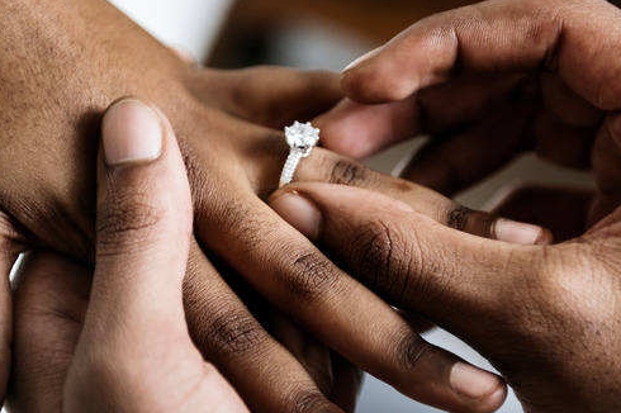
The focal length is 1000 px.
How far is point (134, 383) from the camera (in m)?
0.175
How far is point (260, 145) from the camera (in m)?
0.234
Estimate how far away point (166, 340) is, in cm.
18.1
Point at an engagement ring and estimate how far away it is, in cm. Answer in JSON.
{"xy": [298, 147], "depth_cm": 23.0}
